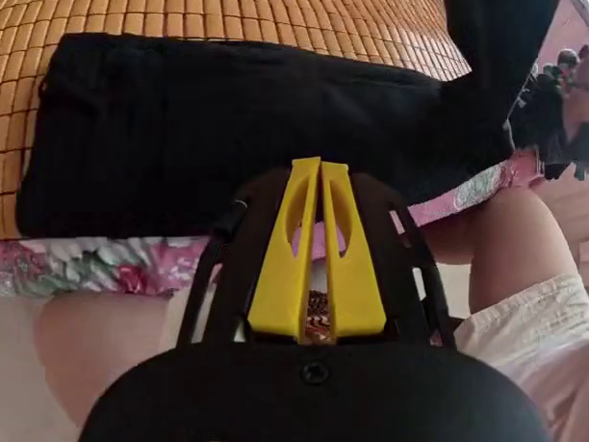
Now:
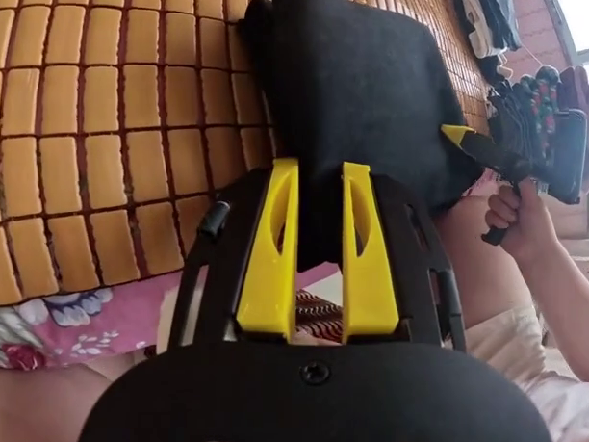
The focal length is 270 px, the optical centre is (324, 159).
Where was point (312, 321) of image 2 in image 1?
hidden
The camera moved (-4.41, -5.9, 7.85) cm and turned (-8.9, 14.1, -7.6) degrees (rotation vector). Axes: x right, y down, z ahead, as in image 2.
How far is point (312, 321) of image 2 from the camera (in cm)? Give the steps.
Match in image 1: hidden, so can't triangulate
Depth ≈ 41.1 cm
